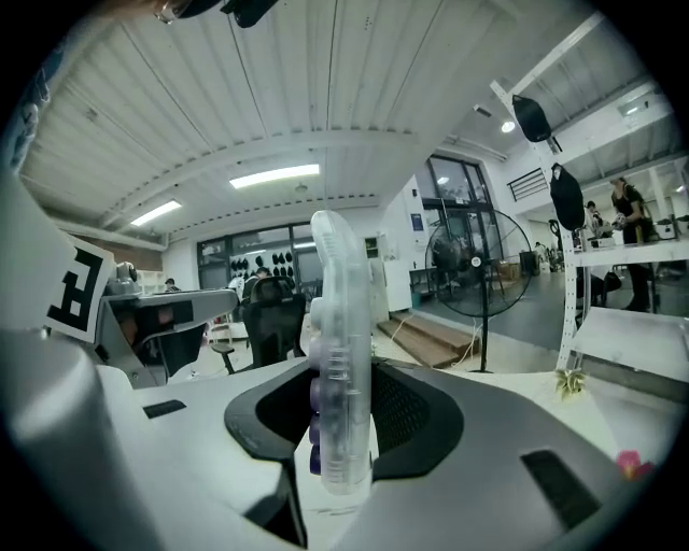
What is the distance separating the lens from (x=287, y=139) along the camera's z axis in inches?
59.54

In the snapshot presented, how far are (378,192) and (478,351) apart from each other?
11.255 ft

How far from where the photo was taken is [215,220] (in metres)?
3.117

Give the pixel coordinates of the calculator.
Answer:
(343,354)

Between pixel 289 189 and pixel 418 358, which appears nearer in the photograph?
pixel 418 358

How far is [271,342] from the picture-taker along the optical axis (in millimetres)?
917

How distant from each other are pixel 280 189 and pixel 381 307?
9.843 ft

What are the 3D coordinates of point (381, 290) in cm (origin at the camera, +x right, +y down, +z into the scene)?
(71.3, 26.3, 318.9)

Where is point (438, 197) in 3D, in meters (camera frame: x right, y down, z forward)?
(2.825, -2.425, 4.267)

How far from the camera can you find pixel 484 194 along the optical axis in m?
4.561

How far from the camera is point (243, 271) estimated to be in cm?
351.5

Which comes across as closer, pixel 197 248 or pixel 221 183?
pixel 221 183

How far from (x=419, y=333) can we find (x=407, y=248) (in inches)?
84.49

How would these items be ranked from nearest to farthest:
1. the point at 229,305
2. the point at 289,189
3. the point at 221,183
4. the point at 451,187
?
1. the point at 229,305
2. the point at 221,183
3. the point at 289,189
4. the point at 451,187

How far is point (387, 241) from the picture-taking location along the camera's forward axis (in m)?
3.017

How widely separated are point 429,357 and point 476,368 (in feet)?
1.658

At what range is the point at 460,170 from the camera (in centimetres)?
450.4

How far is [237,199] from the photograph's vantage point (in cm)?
262.9
